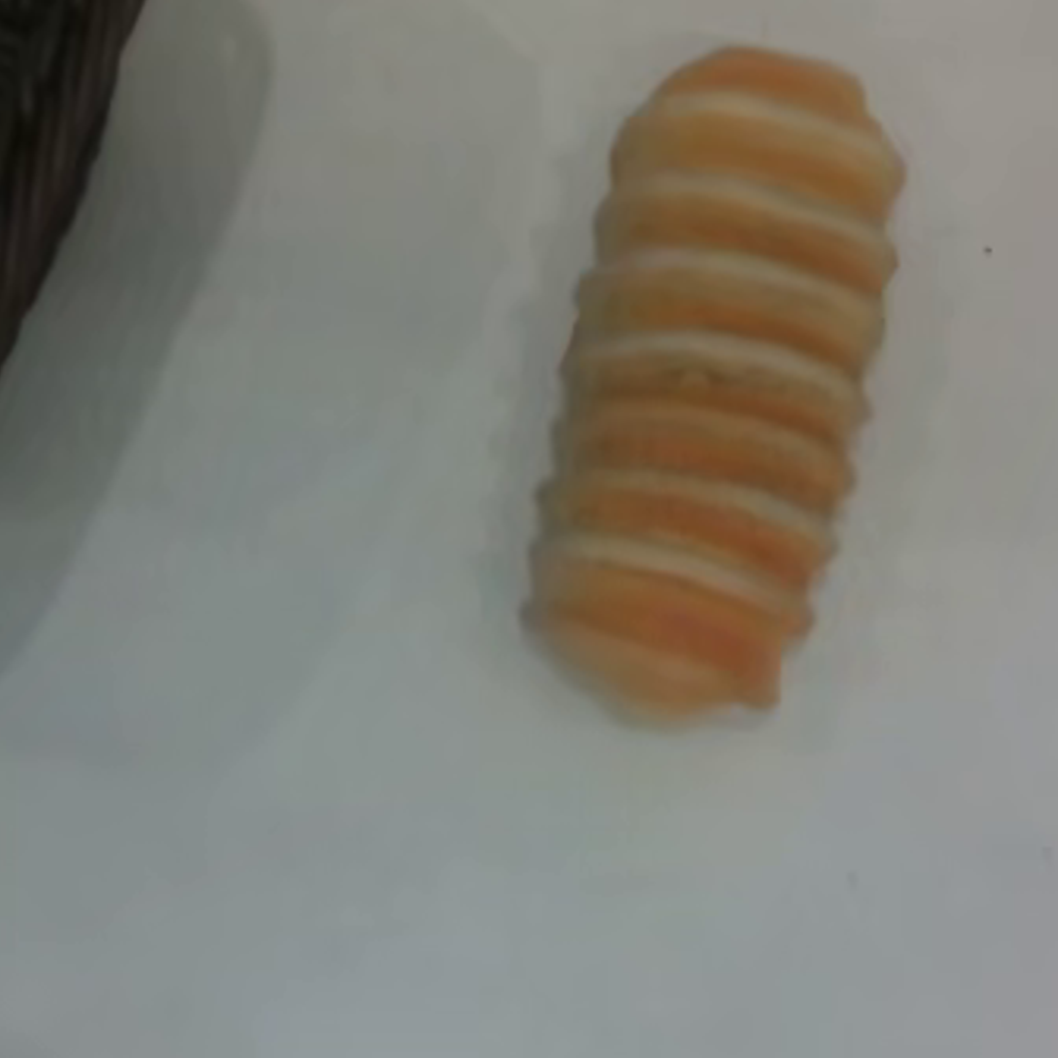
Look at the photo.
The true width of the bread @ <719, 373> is 6.3 cm.
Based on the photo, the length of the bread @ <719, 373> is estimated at 14.8 cm.
